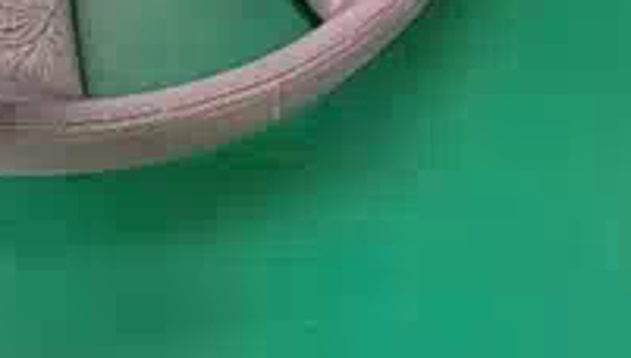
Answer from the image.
Taking the wheel at (x=186, y=127) as the reference, pixel (x=550, y=158) is farther away by 0.099 m.
The range from the camera to pixel (x=554, y=54) is 0.295 m.
Along the camera's viewing axis, pixel (x=39, y=14) is 0.216 m out.
The distance from the camera to pixel (x=155, y=26) is 0.263 m.
From the wheel at (x=186, y=127) to pixel (x=39, y=14) it is 0.067 m.
Pixel (x=554, y=54) and pixel (x=607, y=186) sit about 0.063 m from each other.
Looking through the camera, pixel (x=205, y=296) is about 0.252 m away.
